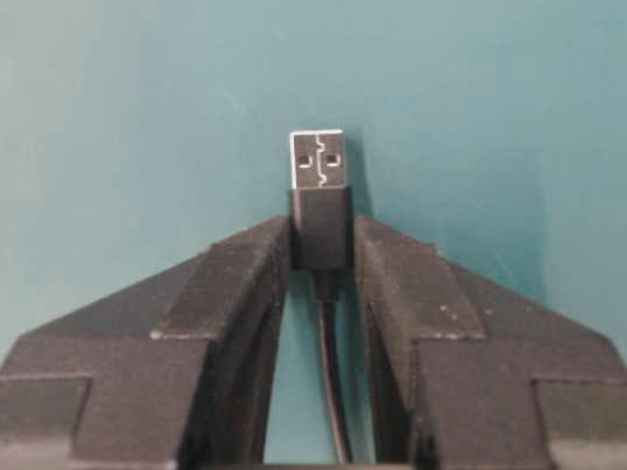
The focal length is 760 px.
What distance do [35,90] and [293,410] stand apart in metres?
0.079

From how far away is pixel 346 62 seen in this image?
0.455 ft

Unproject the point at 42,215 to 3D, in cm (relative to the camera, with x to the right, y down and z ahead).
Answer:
(-5.2, -0.4, 14.7)

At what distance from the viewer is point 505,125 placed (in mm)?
139

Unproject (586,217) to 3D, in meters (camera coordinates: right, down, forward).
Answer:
(0.050, -0.003, 0.140)

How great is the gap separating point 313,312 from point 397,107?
0.051 meters

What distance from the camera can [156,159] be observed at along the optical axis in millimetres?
143

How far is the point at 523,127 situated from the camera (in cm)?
13.8

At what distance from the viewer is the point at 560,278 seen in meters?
0.141

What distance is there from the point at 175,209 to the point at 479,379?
0.262 ft

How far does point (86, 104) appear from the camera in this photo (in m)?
0.143

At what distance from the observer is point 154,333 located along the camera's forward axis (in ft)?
0.287

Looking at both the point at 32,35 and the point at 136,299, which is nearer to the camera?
the point at 136,299

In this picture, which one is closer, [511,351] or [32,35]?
[511,351]

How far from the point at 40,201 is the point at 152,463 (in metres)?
0.091

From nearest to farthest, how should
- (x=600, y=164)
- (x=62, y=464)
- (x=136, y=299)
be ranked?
1. (x=62, y=464)
2. (x=136, y=299)
3. (x=600, y=164)

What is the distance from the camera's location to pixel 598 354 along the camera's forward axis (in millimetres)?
85
